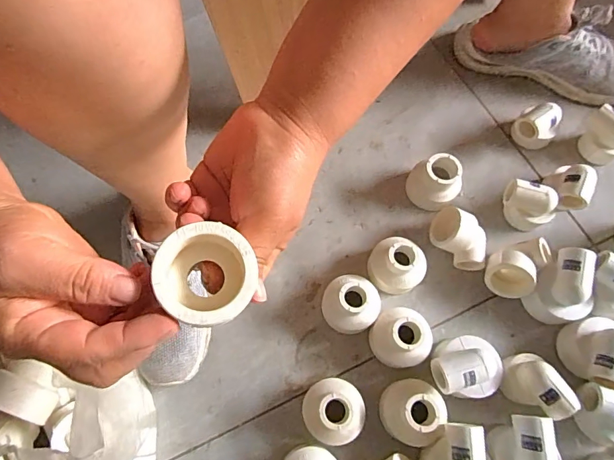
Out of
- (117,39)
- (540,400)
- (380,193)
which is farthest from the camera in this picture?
(380,193)

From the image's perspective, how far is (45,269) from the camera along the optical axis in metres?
0.183

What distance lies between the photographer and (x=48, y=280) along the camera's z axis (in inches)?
7.25

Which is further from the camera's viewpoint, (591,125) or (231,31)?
(591,125)

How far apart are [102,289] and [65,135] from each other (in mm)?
126

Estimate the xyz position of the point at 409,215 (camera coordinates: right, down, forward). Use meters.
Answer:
(0.129, -0.020, 0.554)

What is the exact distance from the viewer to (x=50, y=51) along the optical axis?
184mm

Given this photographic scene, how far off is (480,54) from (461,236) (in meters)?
0.289

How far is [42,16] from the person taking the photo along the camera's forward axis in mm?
163

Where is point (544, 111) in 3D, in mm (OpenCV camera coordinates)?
(301, -152, 563)

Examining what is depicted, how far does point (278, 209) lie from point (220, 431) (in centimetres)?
33.2

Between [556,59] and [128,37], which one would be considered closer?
[128,37]

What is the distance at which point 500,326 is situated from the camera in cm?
52.1

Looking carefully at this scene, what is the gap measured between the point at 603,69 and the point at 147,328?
667 mm

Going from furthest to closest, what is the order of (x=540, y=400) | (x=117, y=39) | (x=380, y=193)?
1. (x=380, y=193)
2. (x=540, y=400)
3. (x=117, y=39)

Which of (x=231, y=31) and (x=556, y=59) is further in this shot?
(x=556, y=59)

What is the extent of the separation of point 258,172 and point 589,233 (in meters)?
0.517

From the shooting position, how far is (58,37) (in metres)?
0.176

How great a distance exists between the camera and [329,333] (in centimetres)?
50.0

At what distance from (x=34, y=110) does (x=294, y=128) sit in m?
0.148

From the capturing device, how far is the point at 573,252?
0.493 m

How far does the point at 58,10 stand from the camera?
0.541 feet

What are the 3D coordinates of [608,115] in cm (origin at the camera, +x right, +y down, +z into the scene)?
(37.7, -14.4, 56.0)
